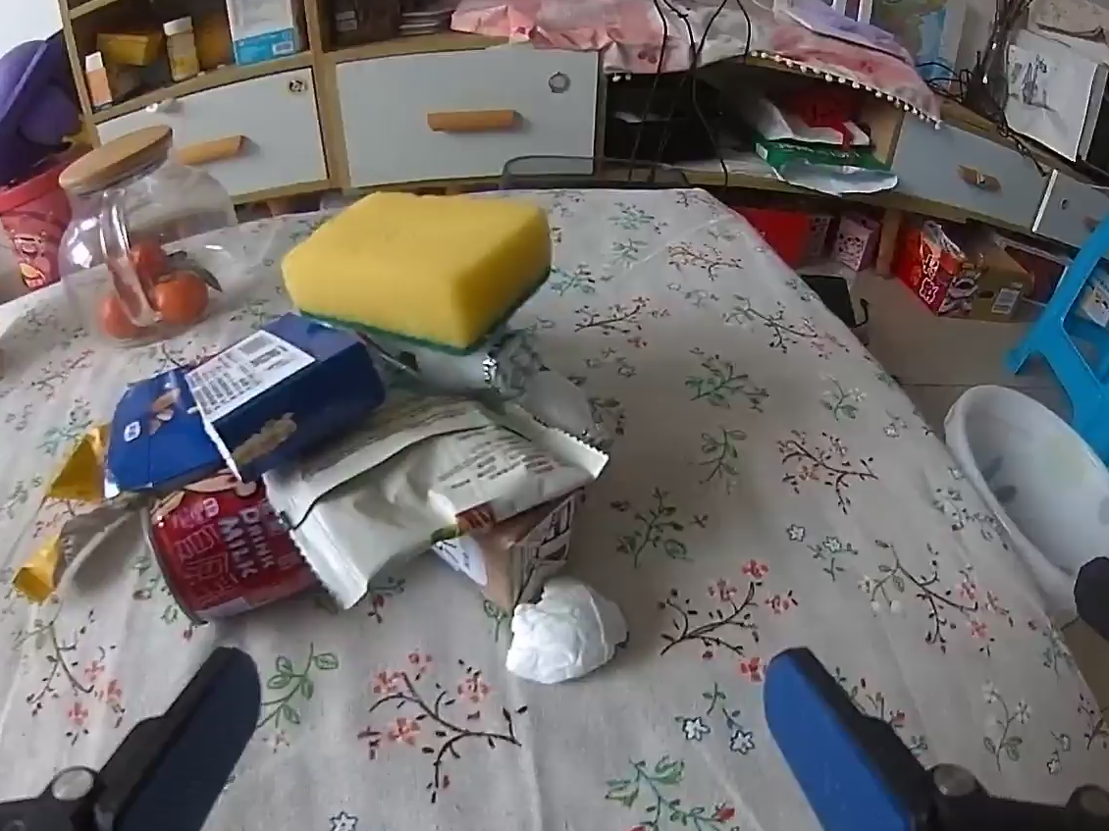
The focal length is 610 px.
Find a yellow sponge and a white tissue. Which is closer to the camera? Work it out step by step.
Yellow sponge: pixel (431, 269), depth ≈ 17.5 cm
White tissue: pixel (561, 637), depth ≈ 19.8 cm
Comparison: 17.5 < 19.8
Closer to the camera: yellow sponge
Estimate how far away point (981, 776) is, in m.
0.162
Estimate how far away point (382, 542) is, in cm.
17.1
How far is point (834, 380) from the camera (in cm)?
31.3
